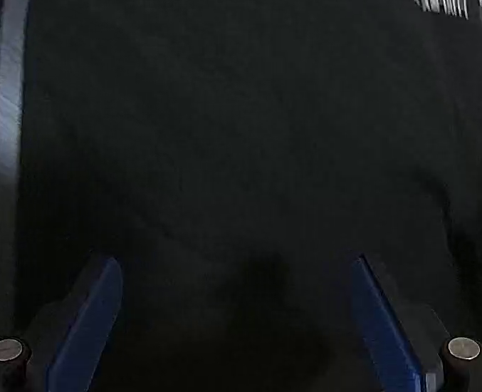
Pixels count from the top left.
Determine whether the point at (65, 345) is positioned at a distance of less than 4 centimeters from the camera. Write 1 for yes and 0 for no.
0
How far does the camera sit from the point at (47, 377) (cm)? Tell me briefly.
Somewhere near 7.0 centimeters.
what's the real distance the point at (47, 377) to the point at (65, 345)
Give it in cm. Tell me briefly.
1.0 centimeters
